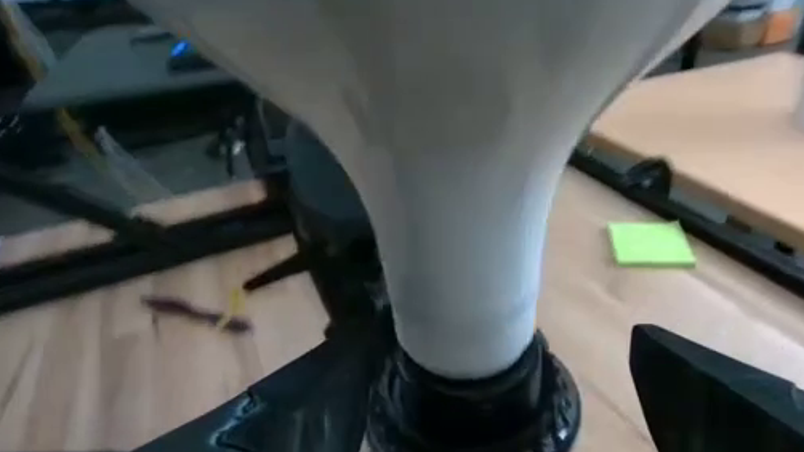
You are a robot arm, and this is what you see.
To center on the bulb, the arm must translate left.
